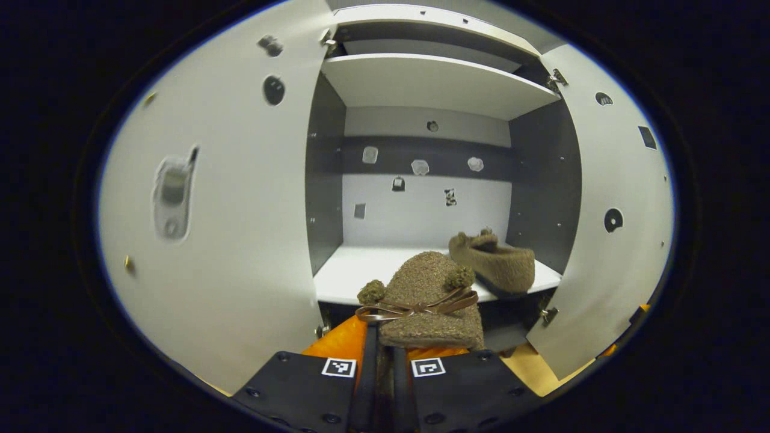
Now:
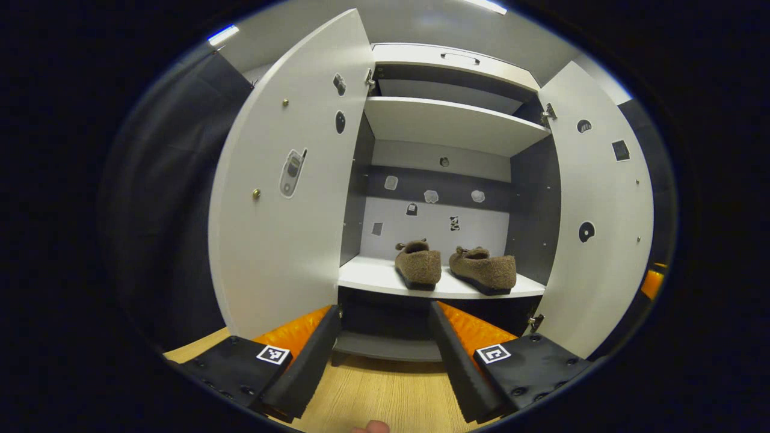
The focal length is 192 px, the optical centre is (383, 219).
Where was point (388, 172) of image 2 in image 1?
[365, 143]
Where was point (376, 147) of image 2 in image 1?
[348, 116]
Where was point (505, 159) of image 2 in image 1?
[504, 122]
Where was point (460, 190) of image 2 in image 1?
[454, 158]
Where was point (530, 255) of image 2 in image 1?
[542, 235]
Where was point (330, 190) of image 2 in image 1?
[275, 183]
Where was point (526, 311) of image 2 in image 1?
[538, 302]
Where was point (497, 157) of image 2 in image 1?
[495, 120]
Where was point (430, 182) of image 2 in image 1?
[417, 151]
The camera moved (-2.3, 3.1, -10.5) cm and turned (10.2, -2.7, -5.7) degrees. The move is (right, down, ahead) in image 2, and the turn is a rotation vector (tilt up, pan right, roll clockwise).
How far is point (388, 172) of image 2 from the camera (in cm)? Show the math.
In image 1: (365, 143)
Lens distortion: too large to triangulate
Depth by eye: about 68.2 cm
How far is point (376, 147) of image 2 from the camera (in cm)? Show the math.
In image 1: (348, 116)
Lens distortion: too large to triangulate
Depth by eye: about 68.2 cm
